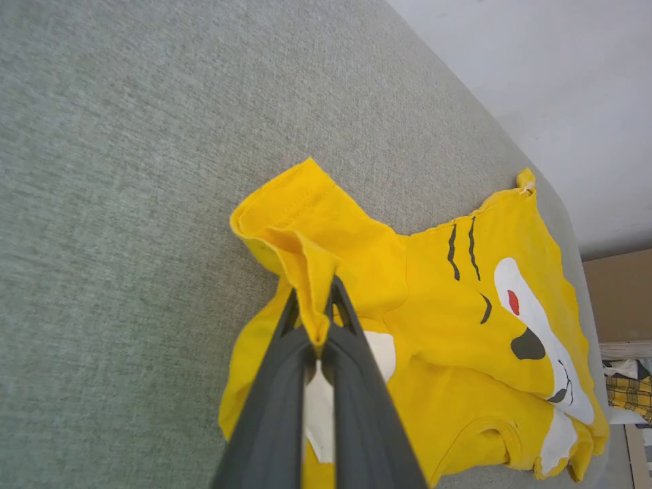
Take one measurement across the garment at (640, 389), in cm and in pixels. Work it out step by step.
True span: about 11.1 cm
Opposite edges: (630, 410), (647, 377)
Span in pixels = sqrt((647 - 630)^2 + (410 - 377)^2) = 37 px
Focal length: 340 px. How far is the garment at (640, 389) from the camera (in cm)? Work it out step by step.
Depth = focal length * true span / span in pixels = 340 * 11.1 / 37 = 102.0 cm
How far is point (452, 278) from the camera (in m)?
0.23
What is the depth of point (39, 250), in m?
0.10
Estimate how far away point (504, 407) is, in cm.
23.6
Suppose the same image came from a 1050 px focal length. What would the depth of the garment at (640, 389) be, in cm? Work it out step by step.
Depth = focal length * true span / span in pixels = 1050 * 11.1 / 37 = 315.0 cm
